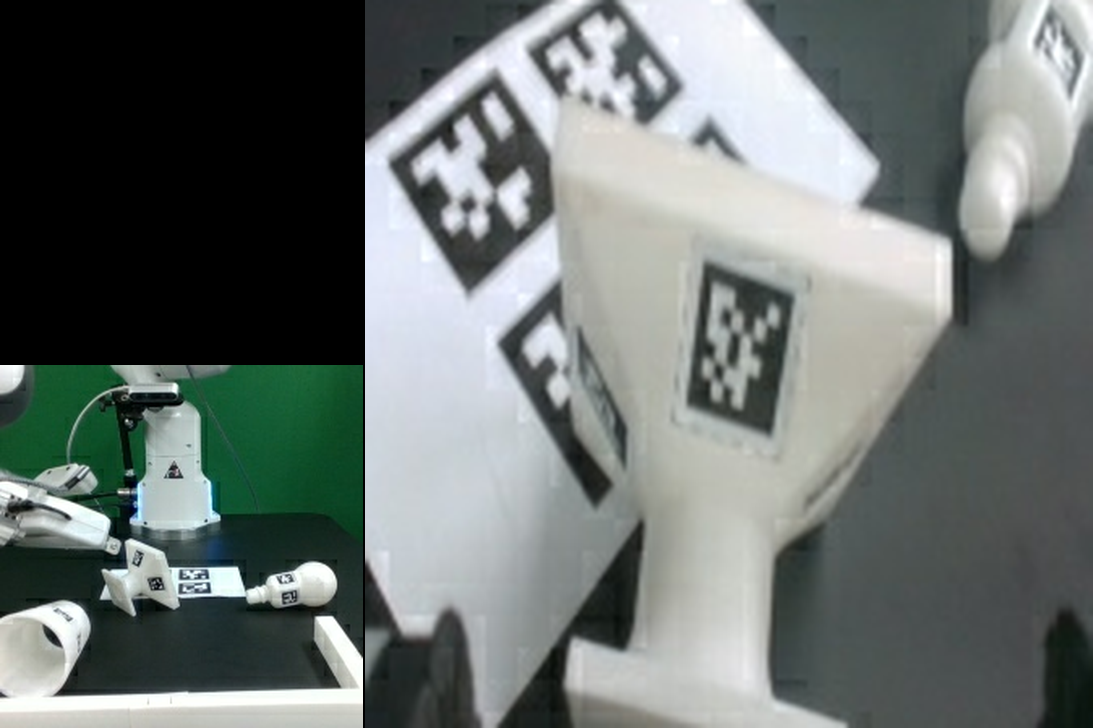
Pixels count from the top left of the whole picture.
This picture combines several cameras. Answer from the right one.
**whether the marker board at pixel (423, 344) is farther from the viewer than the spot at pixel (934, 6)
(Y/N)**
N.

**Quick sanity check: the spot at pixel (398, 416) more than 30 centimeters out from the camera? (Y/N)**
N.

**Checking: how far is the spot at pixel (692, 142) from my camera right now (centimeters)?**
Maybe 25.4 centimeters.

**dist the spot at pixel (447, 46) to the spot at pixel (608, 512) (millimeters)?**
Roughly 129 millimeters.

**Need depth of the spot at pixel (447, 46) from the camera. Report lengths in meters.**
Roughly 0.244 meters from the viewpoint.

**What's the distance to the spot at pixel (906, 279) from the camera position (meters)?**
Somewhere near 0.137 meters.

